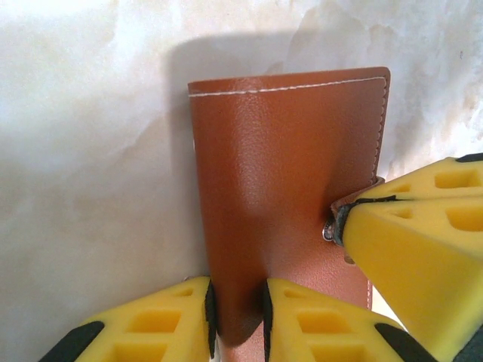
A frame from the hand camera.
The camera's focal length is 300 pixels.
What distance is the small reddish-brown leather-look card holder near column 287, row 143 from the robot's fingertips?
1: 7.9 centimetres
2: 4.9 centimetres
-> 2
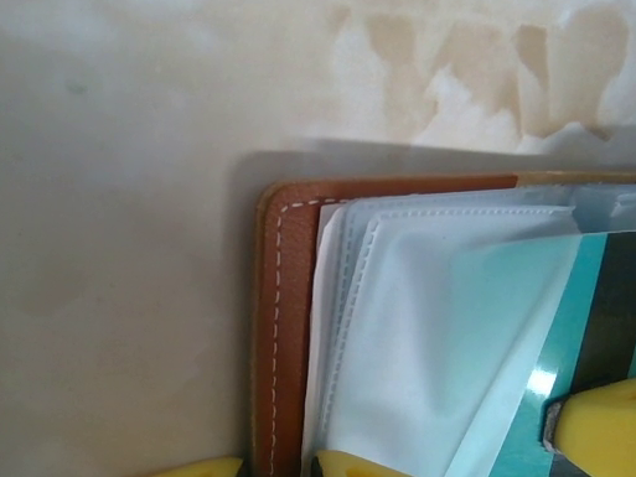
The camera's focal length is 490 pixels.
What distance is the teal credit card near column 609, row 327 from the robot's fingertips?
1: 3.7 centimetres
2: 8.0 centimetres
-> 2
